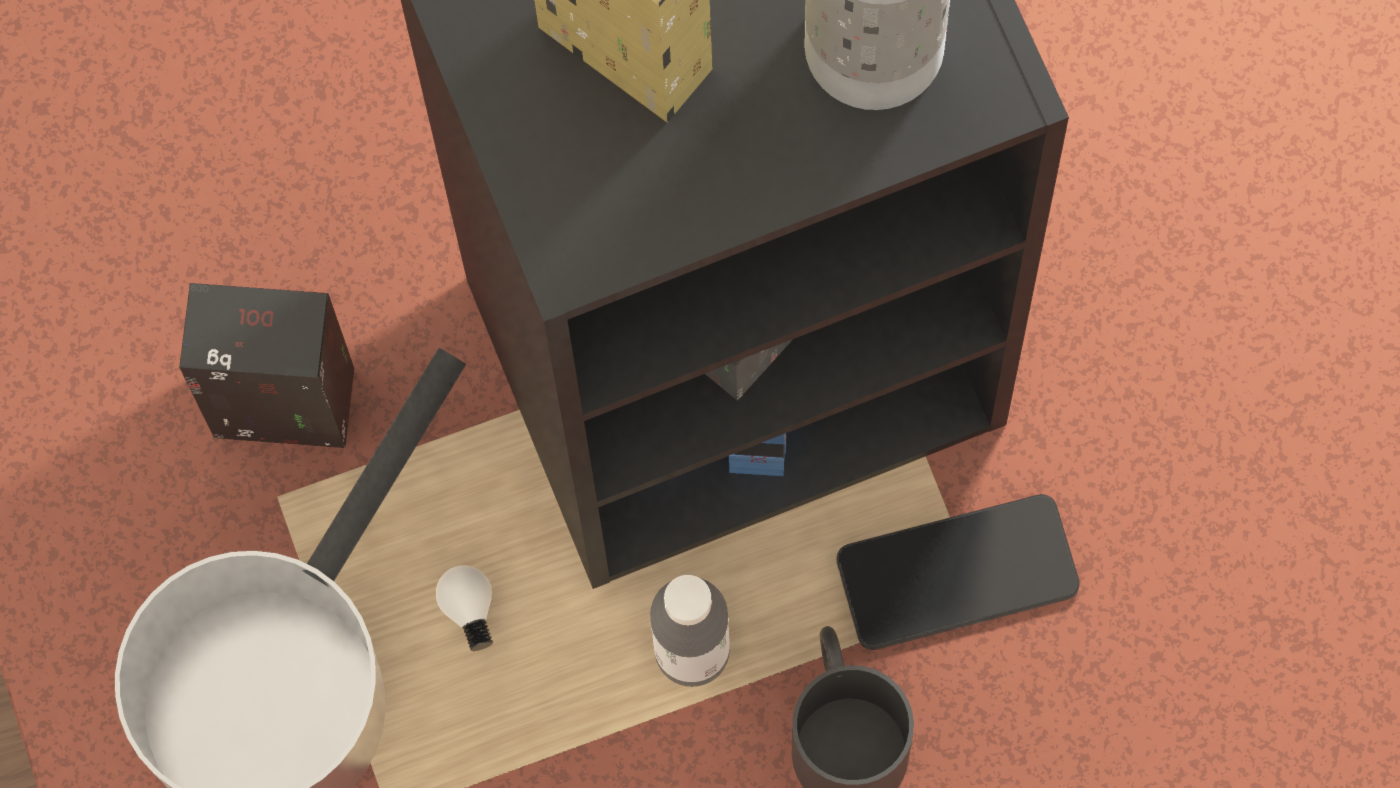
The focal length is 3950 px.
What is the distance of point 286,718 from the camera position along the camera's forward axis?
8.703 ft

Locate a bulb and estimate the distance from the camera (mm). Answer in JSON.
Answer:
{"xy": [467, 603], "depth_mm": 2642}

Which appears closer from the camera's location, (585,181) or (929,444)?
(585,181)

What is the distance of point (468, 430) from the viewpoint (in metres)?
2.712

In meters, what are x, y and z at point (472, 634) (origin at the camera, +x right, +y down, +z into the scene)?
(-0.152, 0.161, 2.646)

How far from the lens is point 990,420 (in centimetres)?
268.3

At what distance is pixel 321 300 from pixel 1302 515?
68.1 centimetres

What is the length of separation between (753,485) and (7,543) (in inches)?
20.10

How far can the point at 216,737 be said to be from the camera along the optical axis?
2650 mm

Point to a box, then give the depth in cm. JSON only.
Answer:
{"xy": [267, 364], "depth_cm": 255.4}

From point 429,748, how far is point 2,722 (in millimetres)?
771

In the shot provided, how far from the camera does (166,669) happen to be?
2664 millimetres

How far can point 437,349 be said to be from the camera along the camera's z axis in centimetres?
260.4

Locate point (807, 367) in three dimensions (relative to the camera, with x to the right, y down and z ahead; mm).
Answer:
(68, -17, 2504)

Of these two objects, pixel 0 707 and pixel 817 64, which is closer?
pixel 817 64

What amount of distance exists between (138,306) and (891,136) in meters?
0.789

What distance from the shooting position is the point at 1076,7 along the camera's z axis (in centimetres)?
279.5

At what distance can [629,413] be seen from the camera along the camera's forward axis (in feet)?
8.194

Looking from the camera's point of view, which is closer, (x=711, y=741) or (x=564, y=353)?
(x=564, y=353)
